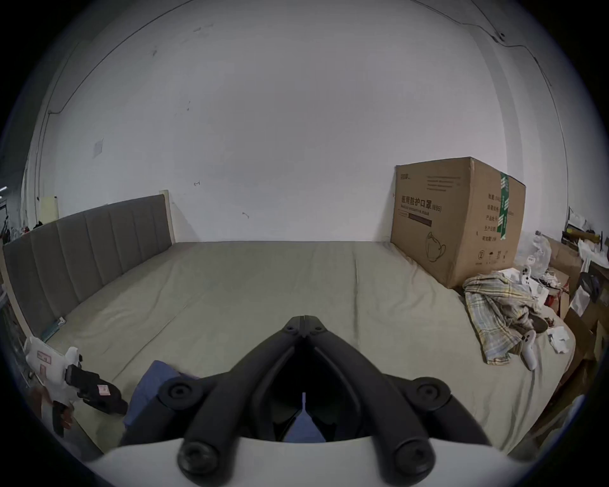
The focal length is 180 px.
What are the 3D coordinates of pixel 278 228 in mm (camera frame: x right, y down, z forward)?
(-156, -95, 1077)

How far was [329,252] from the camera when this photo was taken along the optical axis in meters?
0.903

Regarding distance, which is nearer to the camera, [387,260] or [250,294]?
[250,294]

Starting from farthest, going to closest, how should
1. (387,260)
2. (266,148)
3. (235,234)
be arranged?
1. (235,234)
2. (266,148)
3. (387,260)

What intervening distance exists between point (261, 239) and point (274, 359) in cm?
106.4

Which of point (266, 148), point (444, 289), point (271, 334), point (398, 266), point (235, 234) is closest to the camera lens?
point (271, 334)

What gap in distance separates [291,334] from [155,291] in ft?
2.280

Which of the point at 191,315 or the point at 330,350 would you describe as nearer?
the point at 330,350

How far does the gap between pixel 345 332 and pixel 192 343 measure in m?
0.365

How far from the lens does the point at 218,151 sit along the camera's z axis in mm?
926

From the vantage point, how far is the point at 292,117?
86.8cm

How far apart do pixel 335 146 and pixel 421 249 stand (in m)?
0.719

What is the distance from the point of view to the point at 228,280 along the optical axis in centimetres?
62.4

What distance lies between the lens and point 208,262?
30.29 inches

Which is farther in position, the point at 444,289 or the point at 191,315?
the point at 444,289

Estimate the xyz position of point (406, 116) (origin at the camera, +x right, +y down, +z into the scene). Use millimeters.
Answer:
(644, -800, 829)

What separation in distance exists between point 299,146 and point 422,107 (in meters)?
0.889

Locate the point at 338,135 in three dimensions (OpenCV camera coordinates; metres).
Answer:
(0.197, -0.619, 0.903)

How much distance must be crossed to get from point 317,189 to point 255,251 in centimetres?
49.0

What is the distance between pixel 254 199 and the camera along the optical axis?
1025 mm

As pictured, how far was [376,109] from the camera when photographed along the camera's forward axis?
83.1cm

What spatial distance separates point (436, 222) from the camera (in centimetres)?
63.3

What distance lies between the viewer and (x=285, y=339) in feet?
0.272
